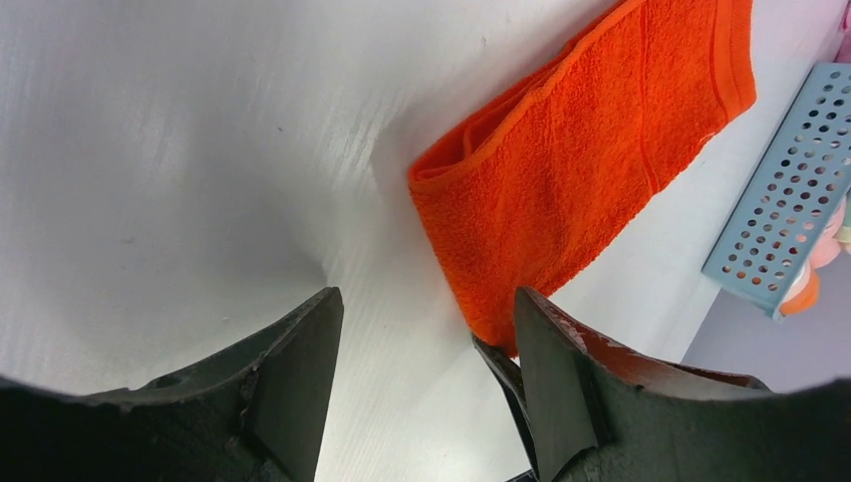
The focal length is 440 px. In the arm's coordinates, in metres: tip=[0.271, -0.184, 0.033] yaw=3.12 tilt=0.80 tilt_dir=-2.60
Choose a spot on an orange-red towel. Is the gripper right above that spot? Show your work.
Orange-red towel: pixel (533, 183)
Where the gripper would land: (381, 266)
Offset right in the picture: about 0.071 m
Offset up in the picture: about 0.021 m
Picture right, in the arm's axes = (cos(yaw), sin(yaw)) = (cos(3.12), sin(3.12)) = (-1.000, 0.022)
Picture up, in the arm's axes = (-sin(yaw), cos(yaw)) = (-0.022, -1.000)
Move = offset right * picture right + offset up * picture up = 0.071 * (-1.000, 0.022) + 0.021 * (-0.022, -1.000) = (-0.071, -0.019) m
Target = tip + move = (0.271, -0.184) + (-0.071, -0.019) = (0.200, -0.203) m
Length of the move = sqrt((-0.071)^2 + (-0.019)^2) = 0.073 m
Lined up (within 0.02 m)? 0.073 >= 0.02, so no
